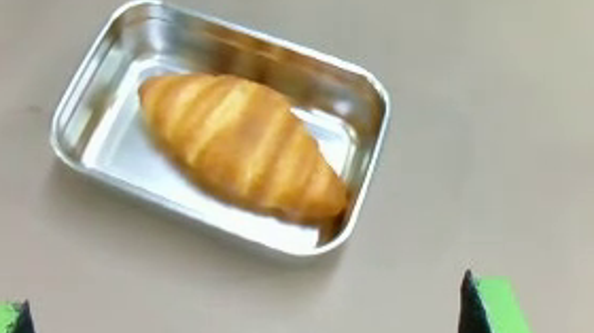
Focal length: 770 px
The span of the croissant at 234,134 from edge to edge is 0.07 meters.
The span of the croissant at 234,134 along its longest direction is 0.12 meters.
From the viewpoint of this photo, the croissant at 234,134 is 0.46 meters away.
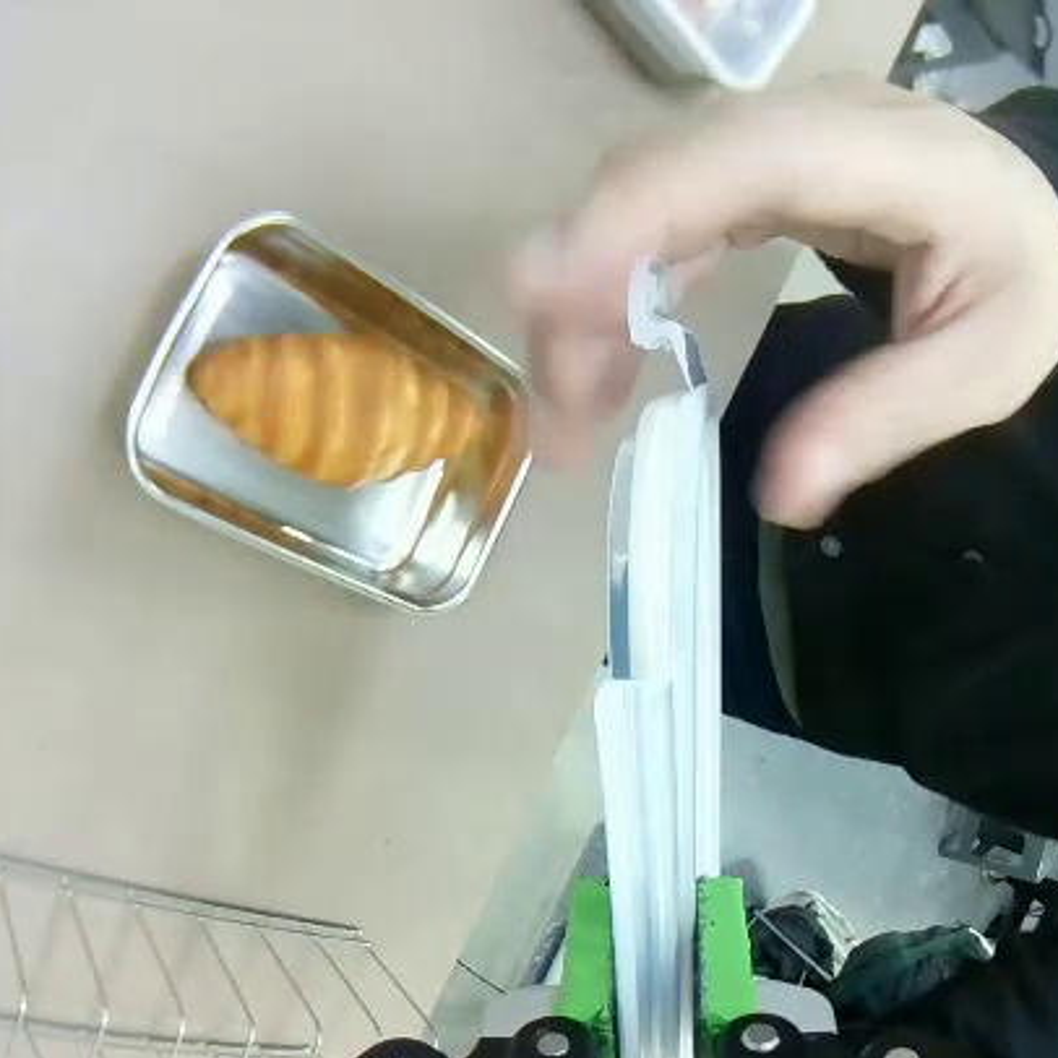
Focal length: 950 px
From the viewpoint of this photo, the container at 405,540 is 0.48 meters away.
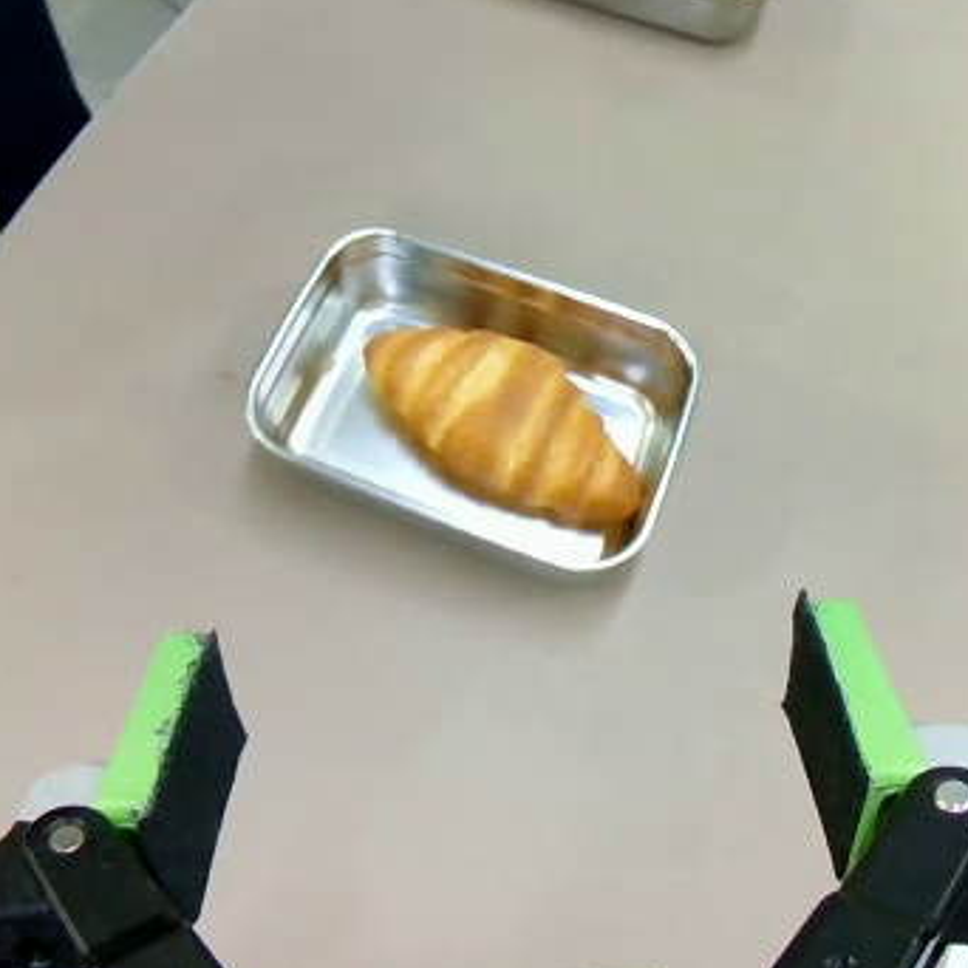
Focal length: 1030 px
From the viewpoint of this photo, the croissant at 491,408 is 0.46 meters away.
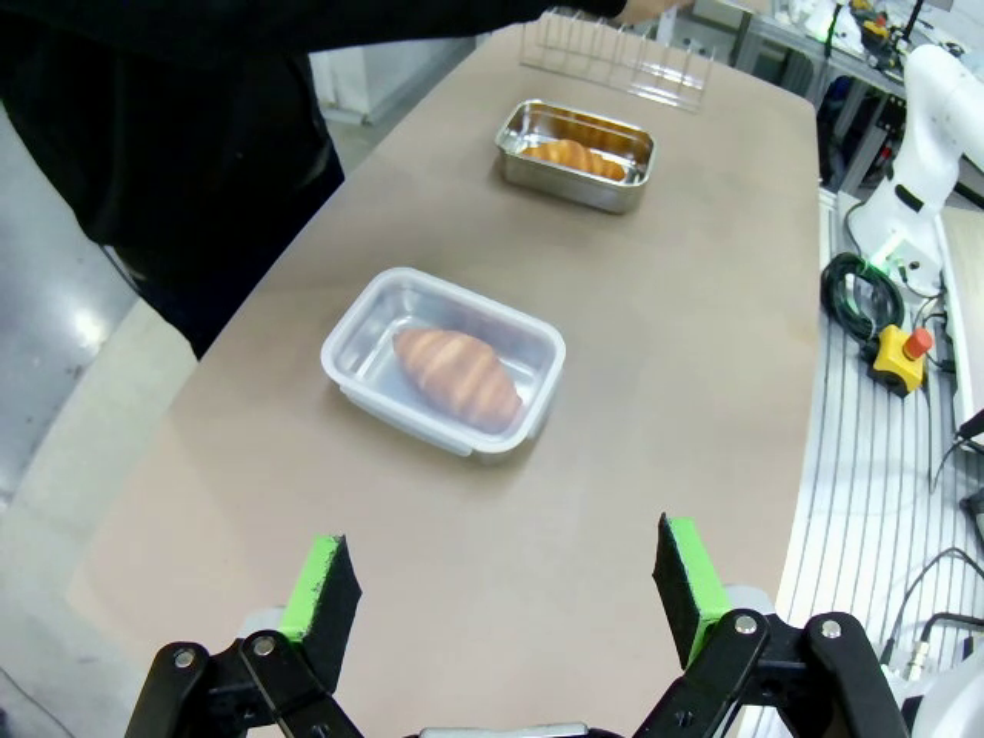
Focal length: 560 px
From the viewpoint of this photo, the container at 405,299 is 0.54 meters away.
